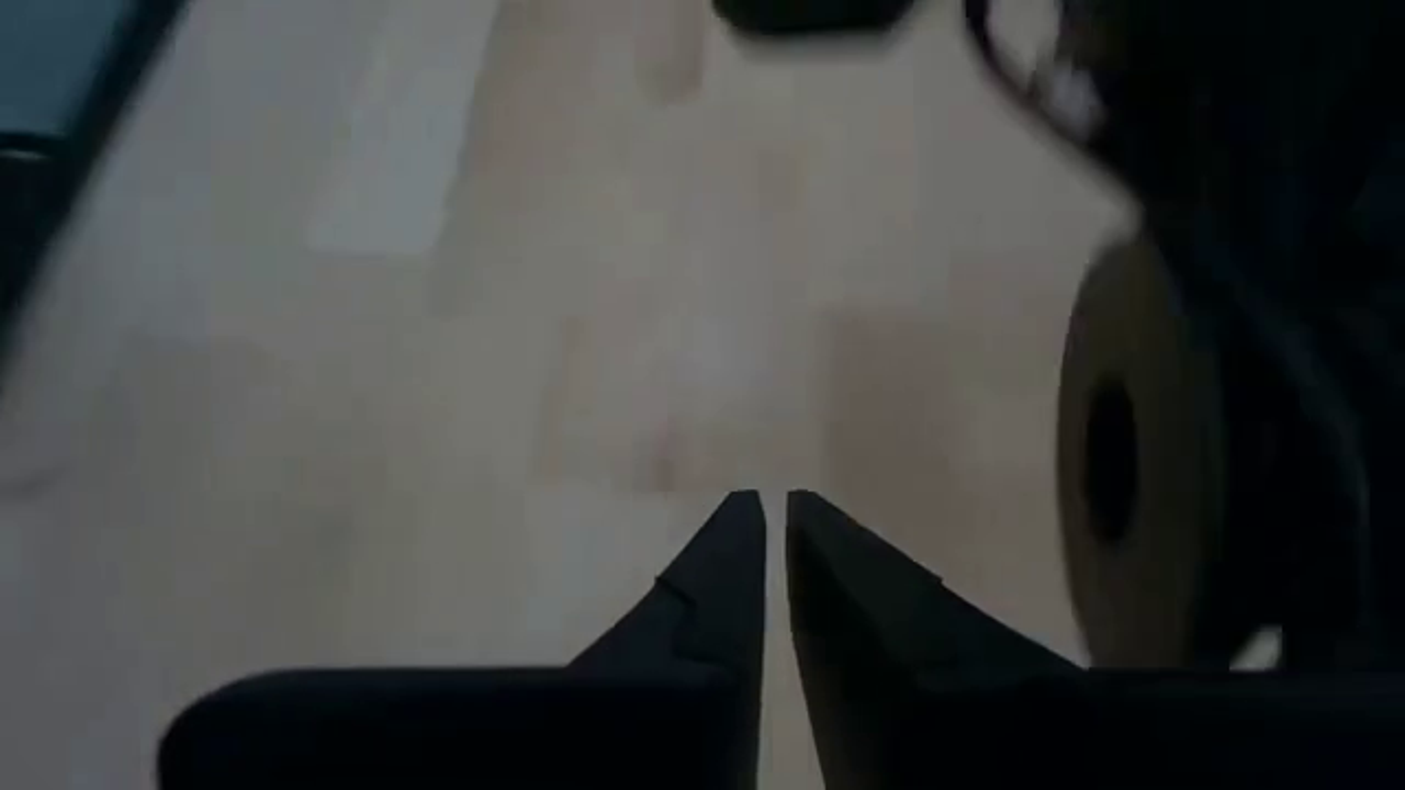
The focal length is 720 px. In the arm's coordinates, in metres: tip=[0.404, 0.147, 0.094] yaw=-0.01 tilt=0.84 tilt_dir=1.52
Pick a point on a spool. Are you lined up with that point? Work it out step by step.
Spool: pixel (1144, 453)
Where the gripper would land if lowered straight down: (733, 628)
Error right in the picture ≈ 0.055 m
Error up in the picture ≈ 0.008 m
Picture right, in the arm's axes = (cos(yaw), sin(yaw)) = (cos(-0.01), sin(-0.01)) = (1.000, -0.010)
Picture up, in the arm's axes = (-sin(yaw), cos(yaw)) = (0.010, 1.000)
Move = error right * picture right + error up * picture up = 0.055 * (1.000, -0.010) + 0.008 * (0.010, 1.000) = (0.055, 0.007) m
Target = tip + move = (0.404, 0.147) + (0.055, 0.007) = (0.459, 0.154) m
Distance to move = sqrt(0.055^2 + 0.007^2) = 0.055 m
Lined up (within 0.02 m)? 0.055 >= 0.02, so no
